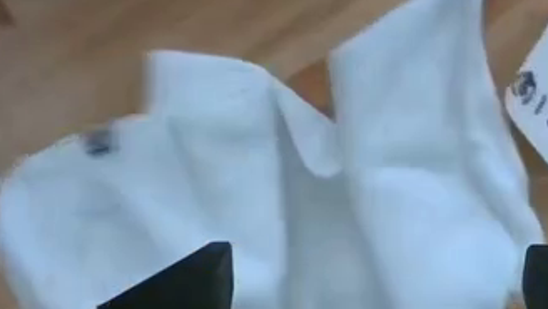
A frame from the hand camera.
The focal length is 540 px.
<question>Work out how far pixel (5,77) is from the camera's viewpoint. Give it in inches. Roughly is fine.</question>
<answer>Around 6 inches.</answer>
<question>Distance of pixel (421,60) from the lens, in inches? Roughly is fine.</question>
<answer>Around 5 inches.</answer>
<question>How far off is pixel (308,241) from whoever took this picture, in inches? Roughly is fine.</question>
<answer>Around 6 inches.</answer>
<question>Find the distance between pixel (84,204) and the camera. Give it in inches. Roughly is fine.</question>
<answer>Around 5 inches.</answer>
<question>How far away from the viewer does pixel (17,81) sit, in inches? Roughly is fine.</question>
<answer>Around 6 inches.</answer>
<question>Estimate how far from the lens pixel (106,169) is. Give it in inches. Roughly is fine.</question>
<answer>Around 5 inches.</answer>
